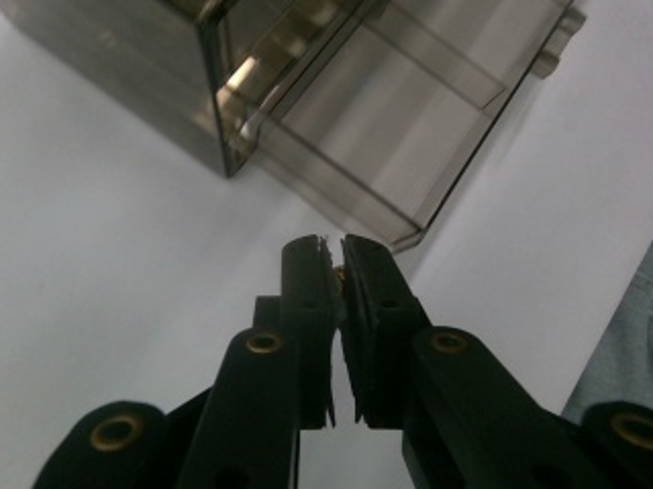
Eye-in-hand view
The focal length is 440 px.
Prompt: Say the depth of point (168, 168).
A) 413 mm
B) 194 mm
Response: B

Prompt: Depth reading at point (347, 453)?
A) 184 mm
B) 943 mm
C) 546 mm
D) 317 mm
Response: A

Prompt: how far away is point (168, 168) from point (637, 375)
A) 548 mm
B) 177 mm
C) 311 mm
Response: C

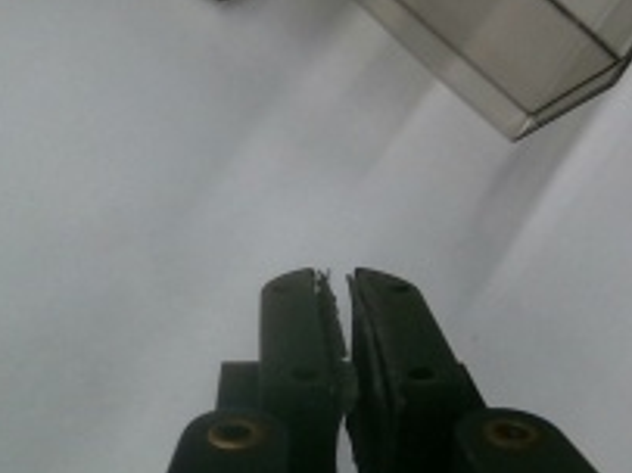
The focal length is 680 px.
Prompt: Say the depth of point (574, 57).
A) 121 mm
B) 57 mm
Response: A

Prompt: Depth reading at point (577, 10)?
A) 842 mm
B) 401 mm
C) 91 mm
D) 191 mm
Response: D

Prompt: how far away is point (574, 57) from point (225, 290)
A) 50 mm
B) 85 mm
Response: B

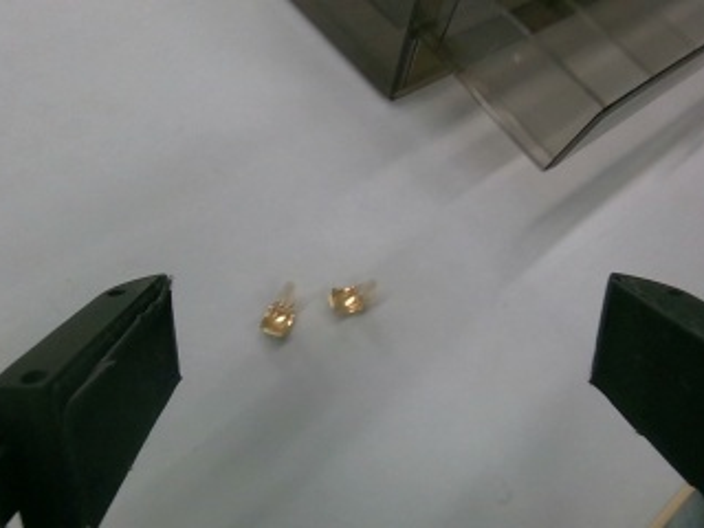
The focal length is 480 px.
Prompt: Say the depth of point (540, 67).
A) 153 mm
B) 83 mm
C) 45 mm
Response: A

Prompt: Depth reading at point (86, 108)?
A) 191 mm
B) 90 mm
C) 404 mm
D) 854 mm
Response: A

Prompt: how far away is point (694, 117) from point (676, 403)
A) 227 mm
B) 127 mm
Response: A

